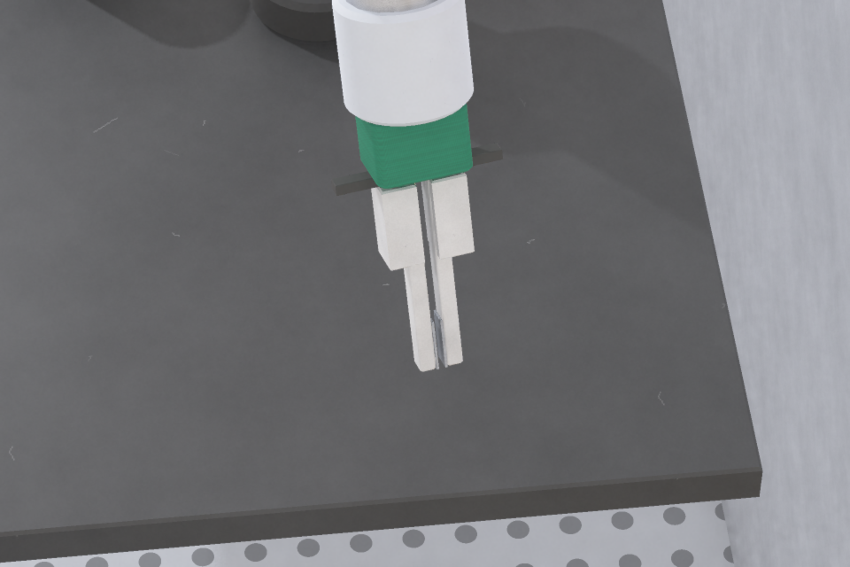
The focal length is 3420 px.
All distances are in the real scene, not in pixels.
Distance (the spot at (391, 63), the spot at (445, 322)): 0.6 feet.
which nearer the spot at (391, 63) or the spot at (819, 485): The spot at (391, 63).
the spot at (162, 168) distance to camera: 7.2 feet.
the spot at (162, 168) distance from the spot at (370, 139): 1.5 feet.
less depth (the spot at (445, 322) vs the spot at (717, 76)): The spot at (445, 322).
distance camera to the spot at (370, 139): 5.7 feet.
